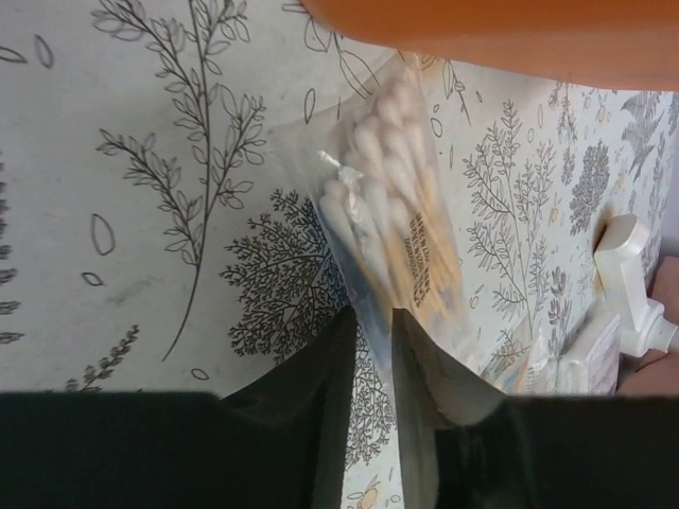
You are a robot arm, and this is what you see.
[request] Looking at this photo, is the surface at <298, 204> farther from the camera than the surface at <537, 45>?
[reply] Yes.
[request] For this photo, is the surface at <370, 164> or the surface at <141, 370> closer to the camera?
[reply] The surface at <141, 370>.
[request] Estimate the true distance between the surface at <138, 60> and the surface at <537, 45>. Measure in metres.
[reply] 0.079 m.
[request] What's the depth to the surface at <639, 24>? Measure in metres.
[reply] 0.066 m.
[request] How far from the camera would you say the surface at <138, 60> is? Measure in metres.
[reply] 0.093 m.
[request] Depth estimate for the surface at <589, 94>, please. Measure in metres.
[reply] 0.244 m.
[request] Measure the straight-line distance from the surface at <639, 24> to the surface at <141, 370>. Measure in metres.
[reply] 0.118 m.
